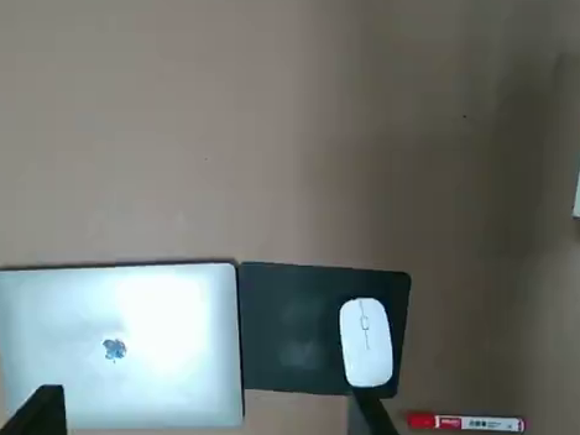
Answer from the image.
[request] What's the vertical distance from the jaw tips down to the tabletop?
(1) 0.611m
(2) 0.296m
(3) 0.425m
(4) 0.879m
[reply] 3
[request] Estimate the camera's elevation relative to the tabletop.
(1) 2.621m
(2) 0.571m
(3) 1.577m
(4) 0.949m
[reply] 2
